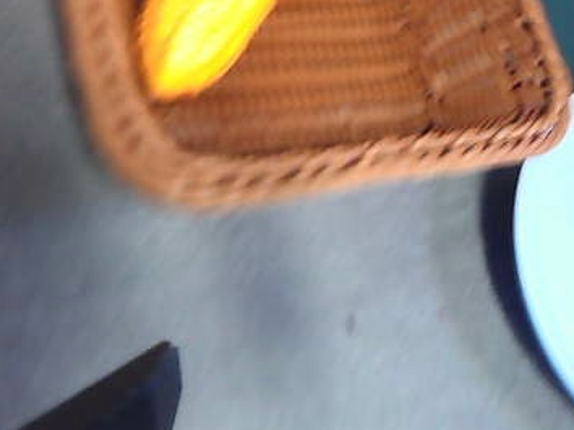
If the robot grabbed at the view's centre and missed the brown wicker basket near [404, 59], on which side of the brown wicker basket near [404, 59] did that attempt land, left or right?
=> Left
Does the part of the brown wicker basket near [404, 59] fall inside the right half of the frame?
=> Yes
